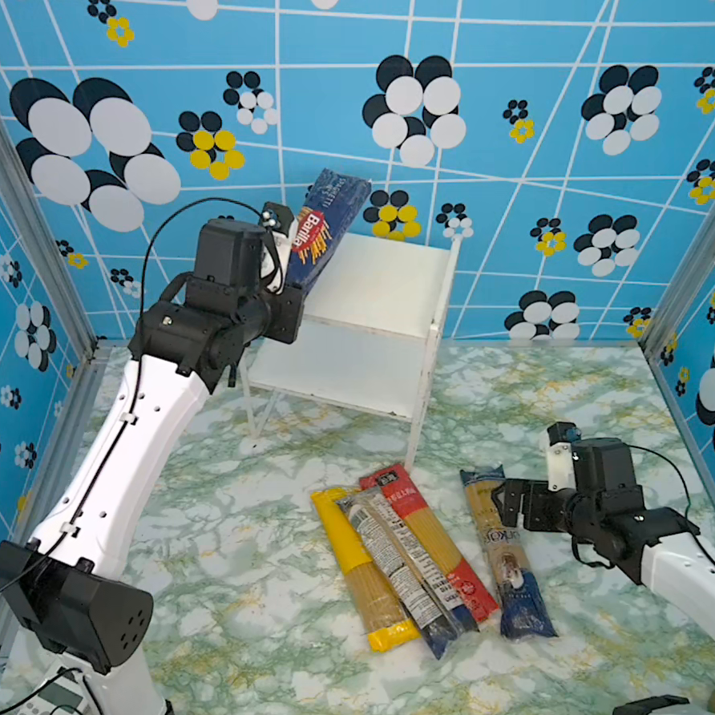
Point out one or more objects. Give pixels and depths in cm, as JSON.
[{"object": "red spaghetti bag", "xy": [391, 482], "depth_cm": 98.4}]
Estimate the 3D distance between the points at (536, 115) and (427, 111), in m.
0.169
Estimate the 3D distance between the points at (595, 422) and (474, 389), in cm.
22.9
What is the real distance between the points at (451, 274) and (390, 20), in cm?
36.0
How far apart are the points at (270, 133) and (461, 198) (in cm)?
33.9
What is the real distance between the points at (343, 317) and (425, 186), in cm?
35.1
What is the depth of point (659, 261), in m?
1.108
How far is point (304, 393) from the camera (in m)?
0.934
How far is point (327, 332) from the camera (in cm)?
79.7
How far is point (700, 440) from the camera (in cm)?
111.4
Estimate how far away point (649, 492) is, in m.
1.002
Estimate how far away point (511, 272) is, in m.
1.143
